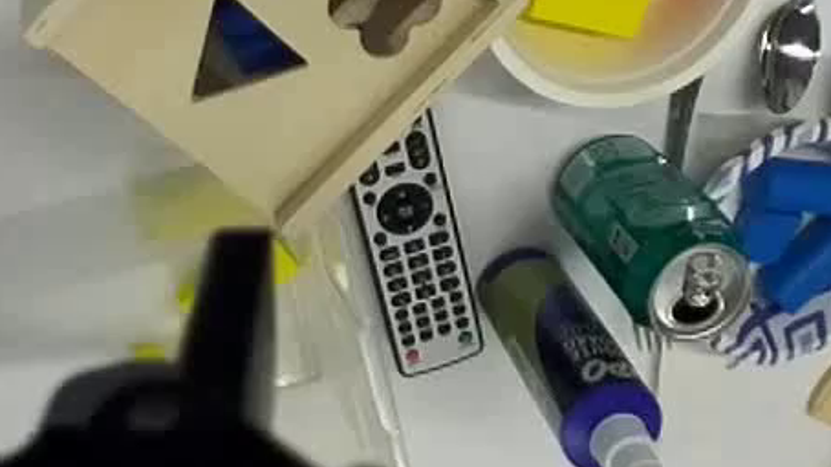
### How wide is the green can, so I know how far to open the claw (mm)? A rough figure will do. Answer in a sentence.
My estimate is 63 mm.

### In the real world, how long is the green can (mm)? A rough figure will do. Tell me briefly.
Maybe 121 mm.

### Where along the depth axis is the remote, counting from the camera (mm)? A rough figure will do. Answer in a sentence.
It's roughly 697 mm from the lens.

